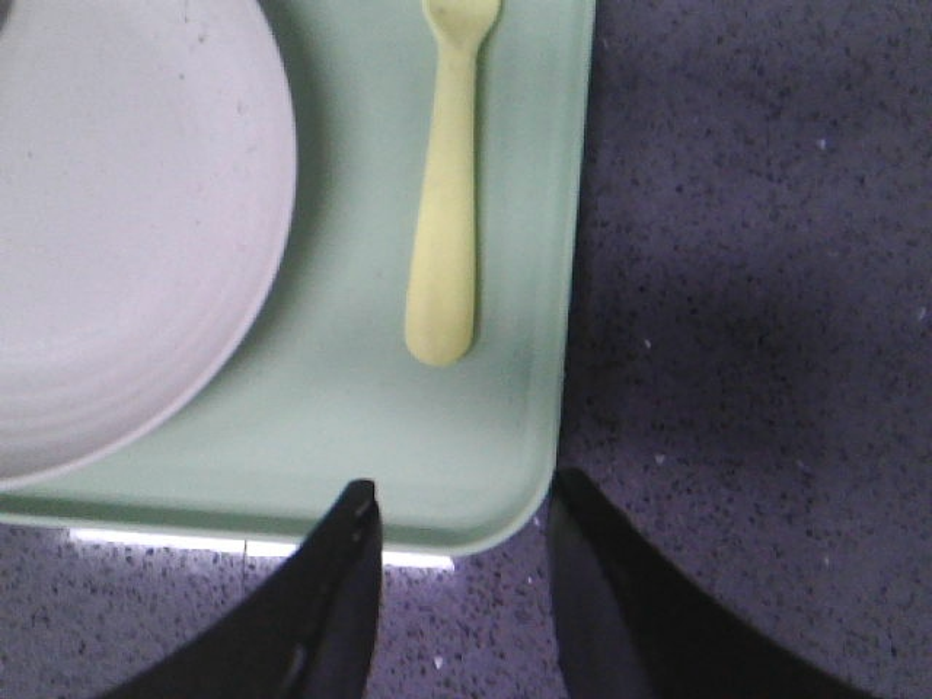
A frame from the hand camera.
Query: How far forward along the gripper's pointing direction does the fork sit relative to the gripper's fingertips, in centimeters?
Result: 12.2 centimetres
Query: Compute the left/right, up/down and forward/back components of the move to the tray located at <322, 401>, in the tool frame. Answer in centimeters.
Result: 4.9 centimetres to the left / 3.3 centimetres down / 11.4 centimetres forward
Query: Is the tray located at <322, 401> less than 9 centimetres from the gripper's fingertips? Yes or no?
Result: no
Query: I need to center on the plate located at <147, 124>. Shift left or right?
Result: left
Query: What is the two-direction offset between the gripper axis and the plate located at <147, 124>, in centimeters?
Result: 10.6 centimetres to the left / 5.2 centimetres up
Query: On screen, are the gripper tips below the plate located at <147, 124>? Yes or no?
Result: yes
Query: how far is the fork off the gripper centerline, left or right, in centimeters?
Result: 1.0 centimetres to the left
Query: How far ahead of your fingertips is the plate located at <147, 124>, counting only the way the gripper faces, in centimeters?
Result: 14.4 centimetres
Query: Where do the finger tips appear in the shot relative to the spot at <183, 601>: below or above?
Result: above
